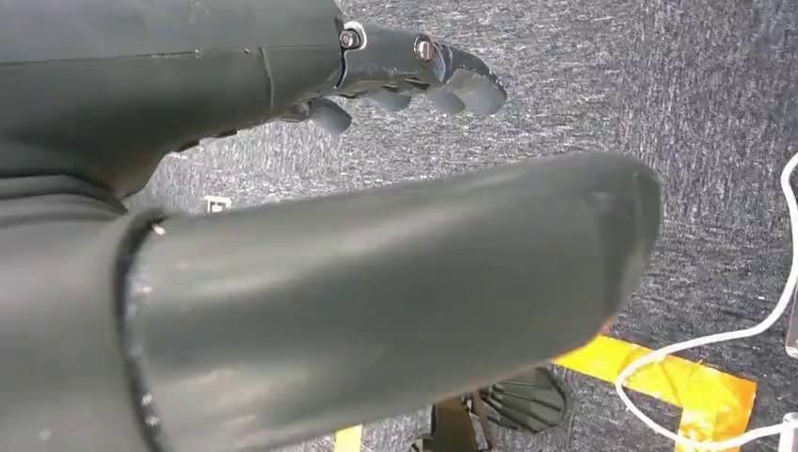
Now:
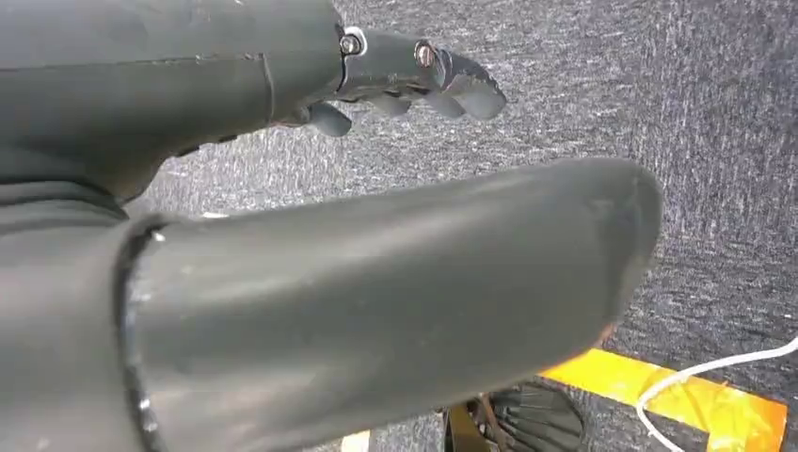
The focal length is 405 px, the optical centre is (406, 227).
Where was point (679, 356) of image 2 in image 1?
[658, 336]
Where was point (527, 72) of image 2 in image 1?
[518, 56]
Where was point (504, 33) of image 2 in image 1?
[496, 17]
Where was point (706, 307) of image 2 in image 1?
[684, 289]
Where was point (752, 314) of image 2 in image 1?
[727, 296]
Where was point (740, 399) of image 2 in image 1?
[713, 377]
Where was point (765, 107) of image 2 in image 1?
[749, 93]
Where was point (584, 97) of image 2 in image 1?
[573, 82]
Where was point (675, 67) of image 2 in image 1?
[662, 52]
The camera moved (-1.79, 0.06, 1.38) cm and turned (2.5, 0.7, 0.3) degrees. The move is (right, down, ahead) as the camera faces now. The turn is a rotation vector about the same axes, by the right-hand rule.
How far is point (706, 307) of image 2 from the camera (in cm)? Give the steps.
Match in image 1: (684, 289)
Lens distortion: small
Without the rotation = (684, 289) rotated by (-2.5, -0.7, -0.3) degrees = (679, 305)
Shift in x = 679 - 706 = -27 px
Pixels from centre = 679 - 406 = 273 px
Depth = (focal length * move right - pixels from centre * move ahead) / shift = (405 * (-1.79) - 273 * 1.38) / (-27) = (-724.95 - 376.74) / (-27) = -1101.69 / (-27) = 40.8 cm
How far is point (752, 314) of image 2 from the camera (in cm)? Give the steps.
Match in image 1: (727, 296)
Lens distortion: small
Without the rotation = (727, 296) rotated by (-2.5, -0.7, -0.3) degrees = (722, 312)
Shift in x = 722 - 752 = -30 px
Pixels from centre = 722 - 406 = 316 px
Depth = (focal length * move right - pixels from centre * move ahead) / shift = (405 * (-1.79) - 316 * 1.38) / (-30) = (-724.95 - 436.08) / (-30) = -1161.03 / (-30) = 38.7 cm
